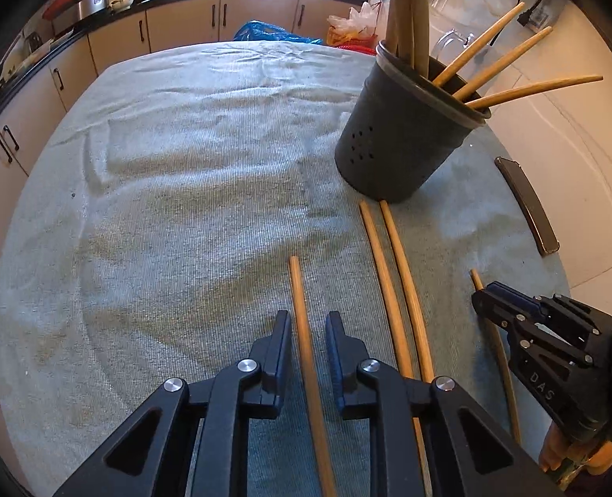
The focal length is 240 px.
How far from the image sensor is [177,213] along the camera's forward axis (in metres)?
0.143

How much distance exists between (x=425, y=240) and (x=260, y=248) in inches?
4.80

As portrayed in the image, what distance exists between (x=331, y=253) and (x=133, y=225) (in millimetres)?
133

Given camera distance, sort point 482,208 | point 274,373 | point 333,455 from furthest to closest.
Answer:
point 482,208, point 333,455, point 274,373

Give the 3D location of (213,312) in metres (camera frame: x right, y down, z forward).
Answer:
(-0.050, 0.034, 0.122)

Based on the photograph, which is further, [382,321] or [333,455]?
[382,321]

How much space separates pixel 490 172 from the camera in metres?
0.250

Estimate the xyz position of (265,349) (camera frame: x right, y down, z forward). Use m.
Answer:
(-0.016, 0.040, 0.090)

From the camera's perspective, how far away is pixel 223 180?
158 mm

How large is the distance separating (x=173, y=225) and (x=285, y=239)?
7.3 cm

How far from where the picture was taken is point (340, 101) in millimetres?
233

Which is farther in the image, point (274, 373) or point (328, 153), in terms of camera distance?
point (328, 153)

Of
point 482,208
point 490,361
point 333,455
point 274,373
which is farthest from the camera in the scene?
point 482,208

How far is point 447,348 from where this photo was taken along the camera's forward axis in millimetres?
137

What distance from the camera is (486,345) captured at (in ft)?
0.470

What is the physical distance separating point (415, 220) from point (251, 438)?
186 mm

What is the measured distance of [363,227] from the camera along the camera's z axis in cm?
16.4

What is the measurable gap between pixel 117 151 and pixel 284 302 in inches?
7.69

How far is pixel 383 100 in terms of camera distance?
0.376 feet

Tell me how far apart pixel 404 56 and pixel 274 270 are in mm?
137

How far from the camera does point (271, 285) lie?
0.442 feet

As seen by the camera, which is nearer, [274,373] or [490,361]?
[274,373]

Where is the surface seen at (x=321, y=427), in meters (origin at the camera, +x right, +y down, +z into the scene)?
(0.008, 0.094, 0.104)
